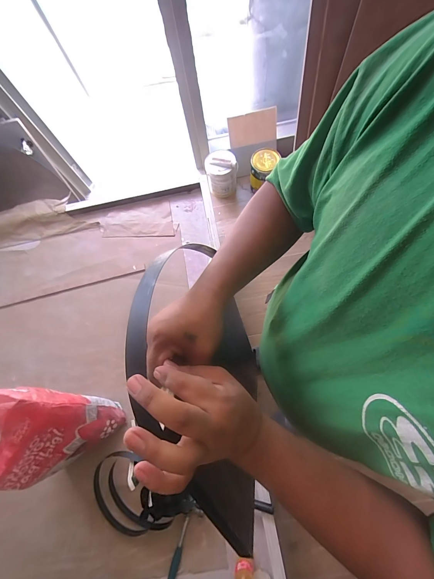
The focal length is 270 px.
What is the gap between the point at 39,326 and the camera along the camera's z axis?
1096mm

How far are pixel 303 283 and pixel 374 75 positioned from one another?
0.621 feet

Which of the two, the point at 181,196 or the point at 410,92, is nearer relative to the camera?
the point at 410,92

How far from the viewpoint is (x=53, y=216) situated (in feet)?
3.927

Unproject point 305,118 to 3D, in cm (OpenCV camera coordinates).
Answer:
(36.9, -71.1, 110.8)

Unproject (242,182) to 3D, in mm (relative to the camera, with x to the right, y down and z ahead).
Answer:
(143, -602, 1502)

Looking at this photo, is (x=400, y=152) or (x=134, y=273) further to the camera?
(x=134, y=273)

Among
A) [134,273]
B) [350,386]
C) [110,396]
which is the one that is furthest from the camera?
[134,273]

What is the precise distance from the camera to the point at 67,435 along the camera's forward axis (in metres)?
0.767

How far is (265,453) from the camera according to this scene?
0.267 meters

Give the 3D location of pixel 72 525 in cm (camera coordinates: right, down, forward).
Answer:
(-48.2, 78.8, 88.9)

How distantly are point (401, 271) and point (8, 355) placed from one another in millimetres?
1356

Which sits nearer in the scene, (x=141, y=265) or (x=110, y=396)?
(x=110, y=396)

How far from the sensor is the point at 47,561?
2.830 ft

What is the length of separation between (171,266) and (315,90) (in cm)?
89.0

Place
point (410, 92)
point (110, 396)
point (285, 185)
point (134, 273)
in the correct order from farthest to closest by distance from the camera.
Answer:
point (134, 273) → point (110, 396) → point (285, 185) → point (410, 92)

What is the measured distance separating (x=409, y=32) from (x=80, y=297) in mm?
1173

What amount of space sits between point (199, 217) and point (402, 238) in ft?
3.452

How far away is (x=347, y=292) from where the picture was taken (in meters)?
0.229

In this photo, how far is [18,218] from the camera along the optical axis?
1206 millimetres

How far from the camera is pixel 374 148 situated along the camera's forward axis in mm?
213

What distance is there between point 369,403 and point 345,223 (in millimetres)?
160

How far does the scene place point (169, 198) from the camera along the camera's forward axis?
117.7 centimetres
